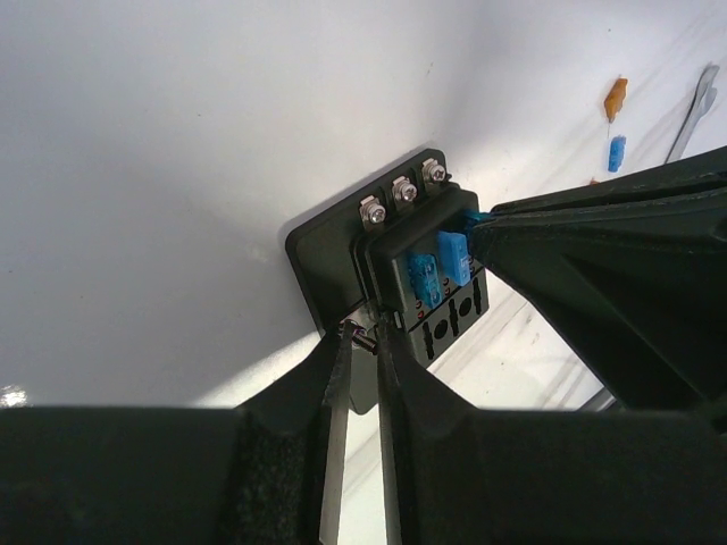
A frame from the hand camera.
Looking at the gripper, is the blue blade fuse at pixel (617, 150) off to its left or its right?
It's right for the blue blade fuse at pixel (617, 150).
Forward distance along the gripper's axis, fingertips to the blue blade fuse at pixel (617, 150)?
151 millimeters along the approach axis.
